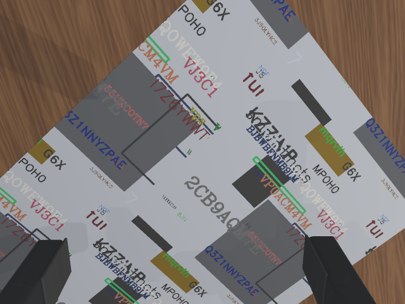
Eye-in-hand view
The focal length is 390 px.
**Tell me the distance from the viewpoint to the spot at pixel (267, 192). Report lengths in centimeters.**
About 25.9 centimeters.

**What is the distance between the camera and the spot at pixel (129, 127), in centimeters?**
About 24.0 centimeters.

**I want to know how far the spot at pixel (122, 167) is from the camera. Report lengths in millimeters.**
About 249 millimeters.

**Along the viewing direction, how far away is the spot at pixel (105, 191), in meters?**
About 0.254 meters.

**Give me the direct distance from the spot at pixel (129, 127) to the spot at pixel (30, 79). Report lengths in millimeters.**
About 63 millimeters.

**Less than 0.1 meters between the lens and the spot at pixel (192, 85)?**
No.

